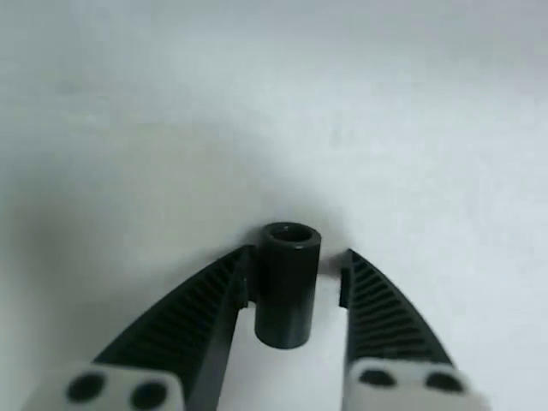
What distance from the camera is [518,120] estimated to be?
120 millimetres

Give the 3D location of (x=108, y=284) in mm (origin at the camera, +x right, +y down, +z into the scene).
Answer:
(-63, 29, 141)

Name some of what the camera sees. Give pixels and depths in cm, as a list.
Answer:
- upright black sleeve [288,287]: 12.1 cm

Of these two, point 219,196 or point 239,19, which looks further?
point 219,196

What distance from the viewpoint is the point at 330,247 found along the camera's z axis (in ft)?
0.450

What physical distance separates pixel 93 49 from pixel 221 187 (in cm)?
5.4

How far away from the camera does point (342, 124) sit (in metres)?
0.120

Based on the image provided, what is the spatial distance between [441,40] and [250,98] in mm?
57

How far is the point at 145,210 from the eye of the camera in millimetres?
130

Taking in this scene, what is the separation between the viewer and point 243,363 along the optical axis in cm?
15.7

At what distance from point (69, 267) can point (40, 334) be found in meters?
0.035

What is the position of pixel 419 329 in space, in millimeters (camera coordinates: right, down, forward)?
(33, 30, 93)

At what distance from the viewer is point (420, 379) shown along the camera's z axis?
0.076 m

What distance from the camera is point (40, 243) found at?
134 mm

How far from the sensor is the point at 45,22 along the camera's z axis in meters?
0.107

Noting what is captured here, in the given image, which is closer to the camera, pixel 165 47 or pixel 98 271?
pixel 165 47

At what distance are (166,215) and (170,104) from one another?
0.121ft
